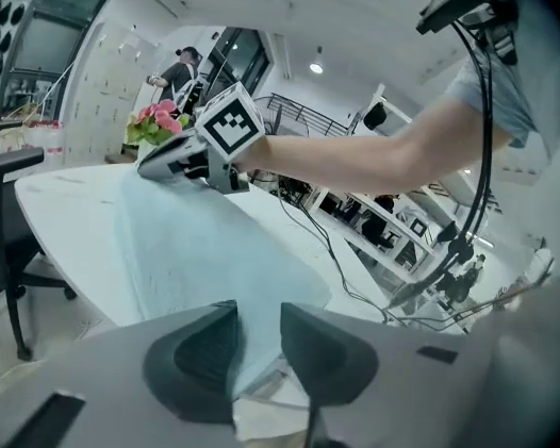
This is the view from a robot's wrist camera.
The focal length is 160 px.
<question>What's the straight distance from point (114, 262) over to point (299, 186) (m)?</question>
<answer>2.98 m</answer>
<question>Distance between point (268, 218) and point (308, 104) please
[m]</question>
<answer>7.63 m</answer>
<question>Compute the depth of point (299, 186) in camera coordinates. [m]</question>
<answer>2.94 m</answer>
<question>is point (148, 295) closer than 0.05 m to the camera
Write 1 for yes and 0 for no.</question>
<answer>0</answer>
<question>what is distance of point (114, 262) to the camera
[m]</question>
<answer>0.09 m</answer>
